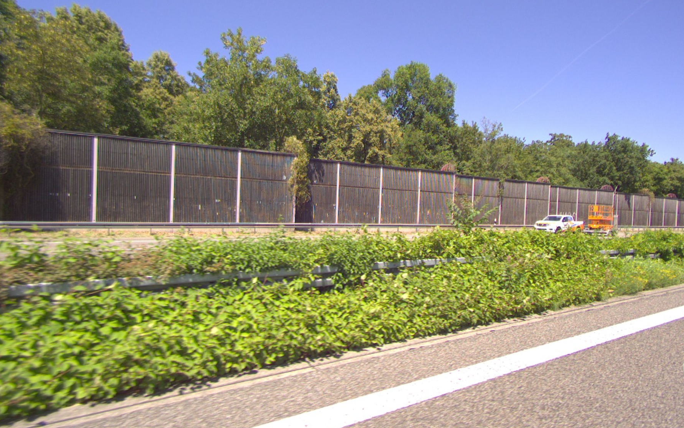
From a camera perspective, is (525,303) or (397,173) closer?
(525,303)

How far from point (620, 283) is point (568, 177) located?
54.2 meters

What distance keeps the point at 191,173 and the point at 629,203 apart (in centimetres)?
6352

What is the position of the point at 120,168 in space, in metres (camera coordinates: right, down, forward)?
(-12.88, -2.53, 21.70)

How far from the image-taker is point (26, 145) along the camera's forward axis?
19.0 meters

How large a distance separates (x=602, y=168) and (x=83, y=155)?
213 ft

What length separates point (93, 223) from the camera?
19.1 metres

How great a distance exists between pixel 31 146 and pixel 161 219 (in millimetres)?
7224

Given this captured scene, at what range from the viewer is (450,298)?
5238 mm

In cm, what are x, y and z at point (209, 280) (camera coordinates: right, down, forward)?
(-165, 78, 463)

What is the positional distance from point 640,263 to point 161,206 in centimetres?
2276

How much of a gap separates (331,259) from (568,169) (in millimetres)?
64625

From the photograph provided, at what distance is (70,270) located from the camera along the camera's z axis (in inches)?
150

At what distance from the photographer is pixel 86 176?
2094 centimetres

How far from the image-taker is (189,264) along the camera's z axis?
14.7 ft

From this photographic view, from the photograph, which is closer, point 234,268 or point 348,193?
point 234,268

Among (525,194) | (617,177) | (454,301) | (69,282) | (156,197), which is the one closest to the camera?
(69,282)

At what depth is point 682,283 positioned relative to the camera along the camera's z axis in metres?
8.96

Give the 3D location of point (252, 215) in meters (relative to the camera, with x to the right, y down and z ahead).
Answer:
(-6.02, 0.12, 25.26)

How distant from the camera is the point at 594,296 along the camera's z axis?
729 centimetres

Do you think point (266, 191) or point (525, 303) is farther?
point (266, 191)

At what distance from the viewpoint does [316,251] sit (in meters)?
5.55

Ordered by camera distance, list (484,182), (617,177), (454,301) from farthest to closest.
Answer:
(617,177) → (484,182) → (454,301)
